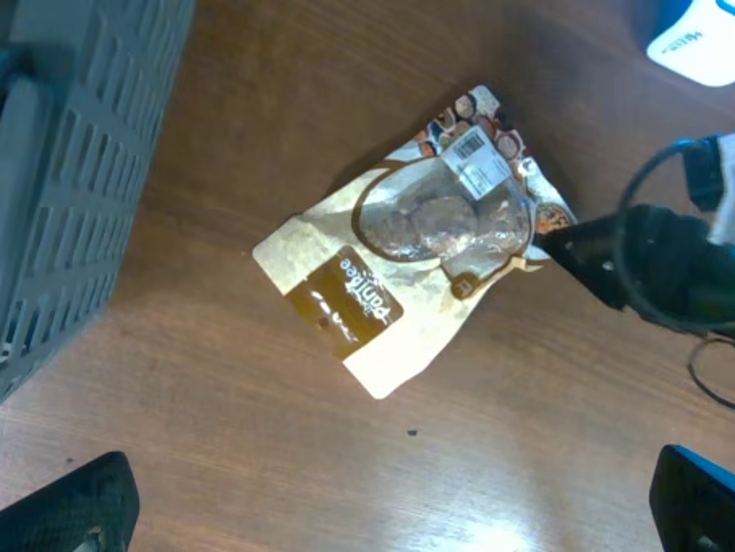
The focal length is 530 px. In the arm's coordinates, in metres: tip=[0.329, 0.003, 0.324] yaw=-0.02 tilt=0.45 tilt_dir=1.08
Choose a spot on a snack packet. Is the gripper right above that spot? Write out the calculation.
Snack packet: at (384, 264)
Where the gripper would land: (309, 310)
Error right in the picture ≈ 0.056 m
Error up in the picture ≈ 0.036 m
Picture right, in the arm's axes = (cos(yaw), sin(yaw)) = (cos(-0.02), sin(-0.02)) = (1.000, -0.020)
Picture up, in the arm's axes = (-sin(yaw), cos(yaw)) = (0.020, 1.000)
Move = error right × picture right + error up × picture up = 0.056 × (1.000, -0.020) + 0.036 × (0.020, 1.000) = (0.057, 0.035) m
Goal = tip + move = (0.329, 0.003) + (0.057, 0.035) = (0.386, 0.038) m
Distance to move = √(0.057² + 0.035²) = 0.067 m
Lined up (within 0.02 m)? 0.067 ≥ 0.02, so no
